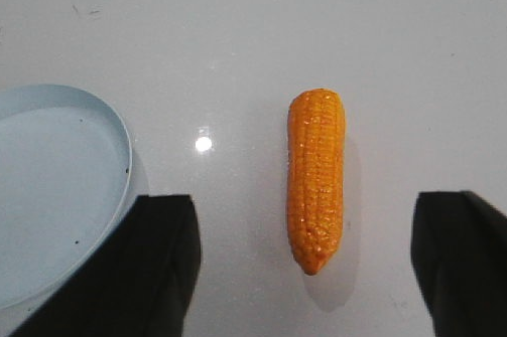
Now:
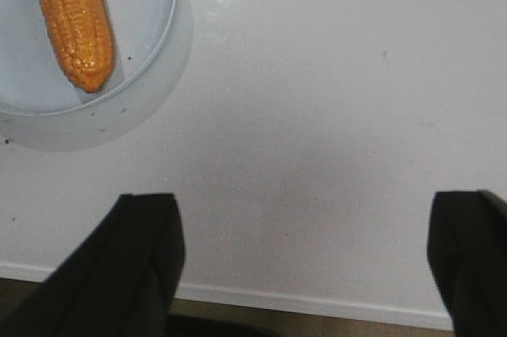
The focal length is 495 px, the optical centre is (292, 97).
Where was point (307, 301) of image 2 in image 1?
out of view
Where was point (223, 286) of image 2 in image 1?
out of view
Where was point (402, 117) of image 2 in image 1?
[372, 294]
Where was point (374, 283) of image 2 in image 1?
out of view
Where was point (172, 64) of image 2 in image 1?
hidden
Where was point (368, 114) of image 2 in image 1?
[335, 293]
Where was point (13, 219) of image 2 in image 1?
out of view
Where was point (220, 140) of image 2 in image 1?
hidden
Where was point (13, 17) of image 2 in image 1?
out of view
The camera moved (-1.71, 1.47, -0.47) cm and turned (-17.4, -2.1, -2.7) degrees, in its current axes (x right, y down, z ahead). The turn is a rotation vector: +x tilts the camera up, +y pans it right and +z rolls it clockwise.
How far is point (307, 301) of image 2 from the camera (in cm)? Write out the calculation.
Same point in image 1: out of view, so can't triangulate
Depth by eye ~ 31.8 cm
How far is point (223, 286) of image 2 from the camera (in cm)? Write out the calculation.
Same point in image 1: out of view, so can't triangulate
Depth by eye ~ 32.7 cm
